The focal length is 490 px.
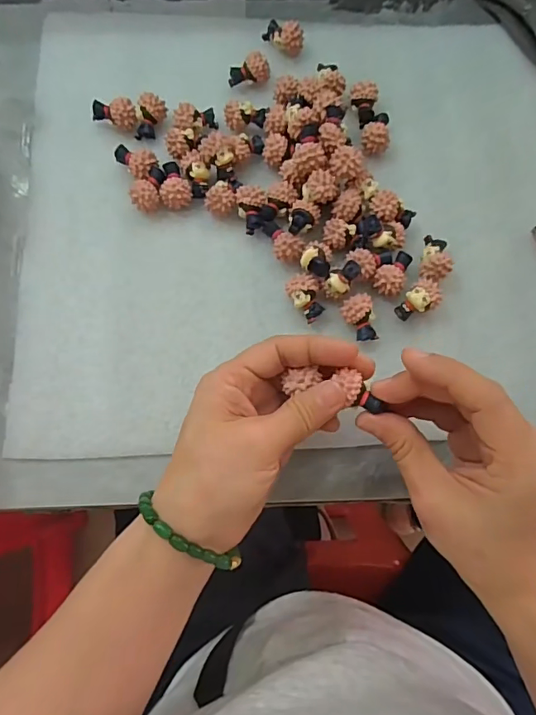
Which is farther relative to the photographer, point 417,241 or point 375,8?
point 375,8

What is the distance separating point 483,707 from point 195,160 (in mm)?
407

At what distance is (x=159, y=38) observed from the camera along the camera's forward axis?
385 millimetres

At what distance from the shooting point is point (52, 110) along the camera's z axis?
36.7cm

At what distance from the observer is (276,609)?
0.401 meters

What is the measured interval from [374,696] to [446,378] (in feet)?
0.624

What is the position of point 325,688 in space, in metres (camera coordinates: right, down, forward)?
(0.032, 0.182, 0.271)

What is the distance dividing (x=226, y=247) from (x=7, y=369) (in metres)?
0.163

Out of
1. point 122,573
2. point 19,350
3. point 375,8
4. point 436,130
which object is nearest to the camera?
point 122,573

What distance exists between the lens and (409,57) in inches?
14.72

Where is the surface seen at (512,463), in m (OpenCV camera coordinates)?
(0.103, 0.044, 0.208)

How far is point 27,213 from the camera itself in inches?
13.61

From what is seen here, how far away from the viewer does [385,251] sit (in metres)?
0.320

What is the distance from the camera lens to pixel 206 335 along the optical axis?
0.323 metres

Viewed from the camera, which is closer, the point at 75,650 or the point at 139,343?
the point at 75,650

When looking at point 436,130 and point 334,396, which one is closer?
point 334,396

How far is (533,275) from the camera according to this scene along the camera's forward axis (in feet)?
1.079

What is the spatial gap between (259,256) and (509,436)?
0.195 meters

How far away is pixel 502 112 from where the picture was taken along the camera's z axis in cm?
36.1

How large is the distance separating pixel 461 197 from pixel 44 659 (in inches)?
14.33

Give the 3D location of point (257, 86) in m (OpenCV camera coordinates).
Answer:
(-0.008, -0.202, 0.370)

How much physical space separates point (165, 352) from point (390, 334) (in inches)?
5.75

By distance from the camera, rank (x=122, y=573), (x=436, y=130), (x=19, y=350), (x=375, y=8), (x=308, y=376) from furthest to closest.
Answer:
(x=375, y=8) > (x=436, y=130) > (x=19, y=350) > (x=308, y=376) > (x=122, y=573)
